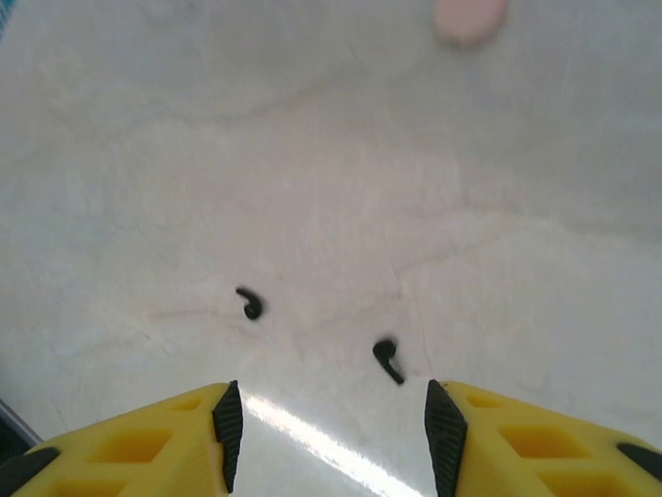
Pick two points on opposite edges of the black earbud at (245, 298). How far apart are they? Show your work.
Actual size ≈ 3.3 cm
Opposite edges: (235, 288), (262, 315)
Size in the image = sqrt((262 - 235)^2 + (315 - 288)^2) = 38 px
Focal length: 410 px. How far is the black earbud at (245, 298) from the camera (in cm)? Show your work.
Depth = focal length * actual size / size in the image = 410 * 3.3 / 38 = 35.6 cm
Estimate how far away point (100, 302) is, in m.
0.402
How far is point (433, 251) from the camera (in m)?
0.288
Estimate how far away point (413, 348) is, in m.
0.284
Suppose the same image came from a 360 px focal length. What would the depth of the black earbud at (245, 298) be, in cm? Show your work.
Depth = focal length * actual size / size in the image = 360 * 3.3 / 38 = 31.3 cm
